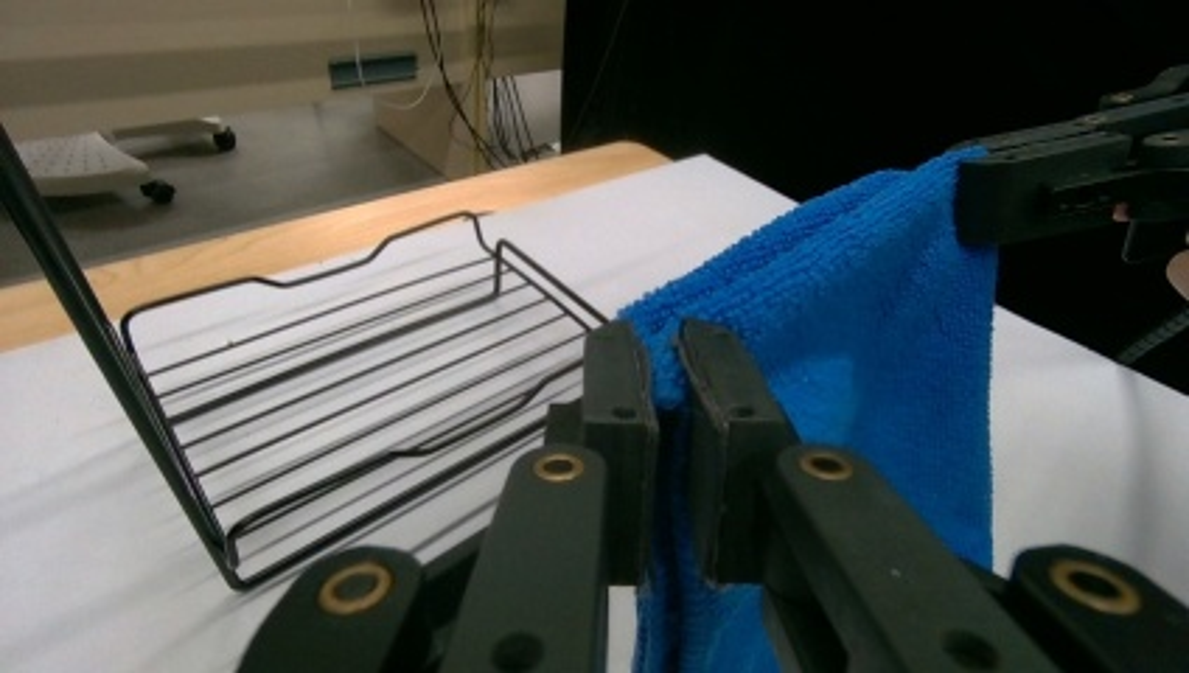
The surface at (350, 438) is 0.0 centimeters above the tabletop.
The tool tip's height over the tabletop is 16.6 centimeters.
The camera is 24.2 centimeters above the tabletop.
